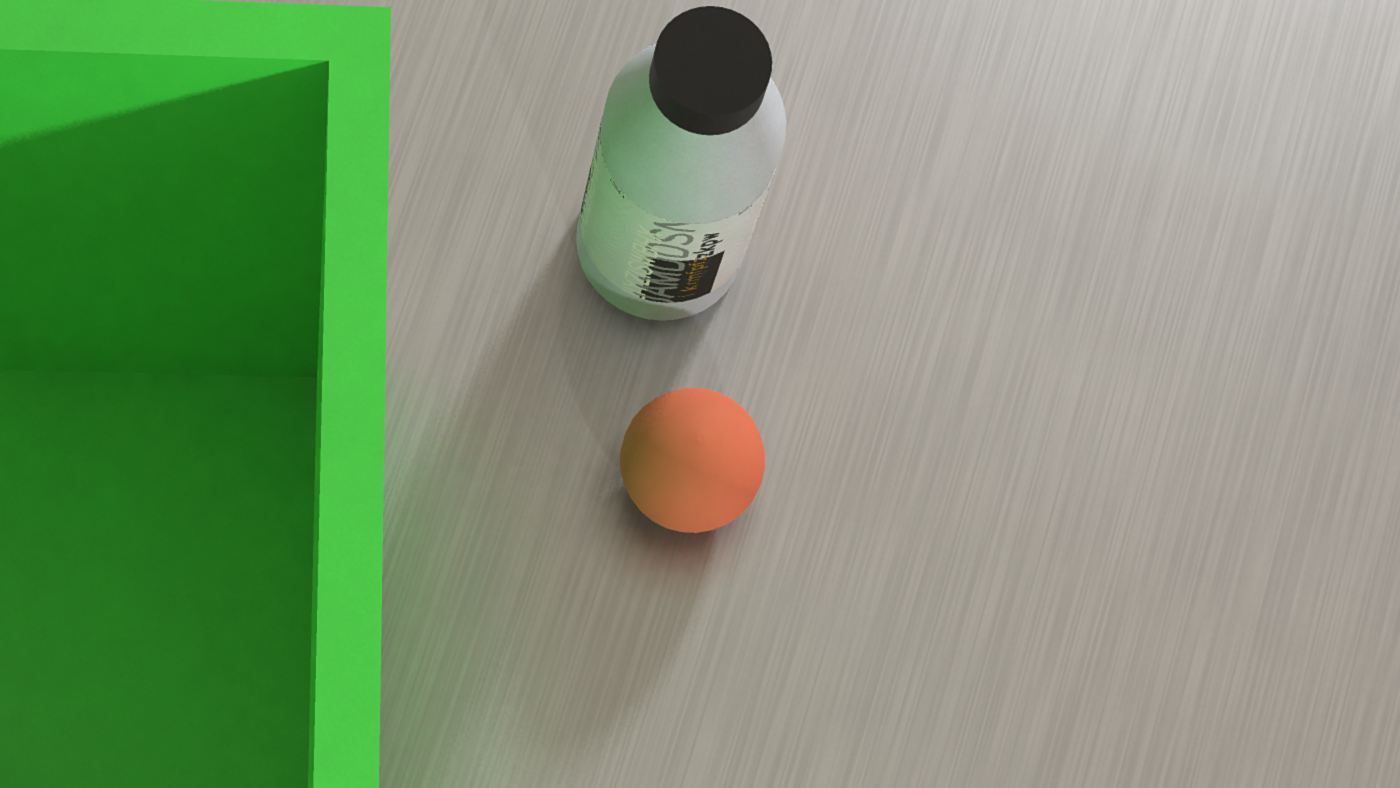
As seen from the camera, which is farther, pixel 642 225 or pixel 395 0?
pixel 395 0

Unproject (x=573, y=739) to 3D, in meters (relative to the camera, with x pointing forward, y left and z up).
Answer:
(0.946, 0.034, -0.094)

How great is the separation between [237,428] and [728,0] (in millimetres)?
195

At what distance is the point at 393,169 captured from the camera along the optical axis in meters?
0.993

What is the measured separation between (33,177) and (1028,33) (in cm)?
33.2

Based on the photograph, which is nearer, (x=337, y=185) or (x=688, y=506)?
(x=337, y=185)

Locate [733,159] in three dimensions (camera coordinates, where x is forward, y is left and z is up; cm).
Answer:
(89.5, -0.9, 6.0)

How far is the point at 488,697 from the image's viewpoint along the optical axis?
3.108 ft

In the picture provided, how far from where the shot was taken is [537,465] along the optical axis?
38.18 inches

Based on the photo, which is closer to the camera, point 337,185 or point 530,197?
point 337,185

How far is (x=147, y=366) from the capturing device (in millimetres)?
957

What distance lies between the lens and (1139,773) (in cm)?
96.2

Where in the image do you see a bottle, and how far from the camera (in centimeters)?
(682,166), 89.4 centimeters

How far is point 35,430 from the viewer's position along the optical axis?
0.953 metres

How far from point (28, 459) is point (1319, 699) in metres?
0.364

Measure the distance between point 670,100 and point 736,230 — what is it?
7.0 centimetres

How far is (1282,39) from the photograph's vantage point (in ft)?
3.409

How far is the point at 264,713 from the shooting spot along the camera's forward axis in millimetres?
936
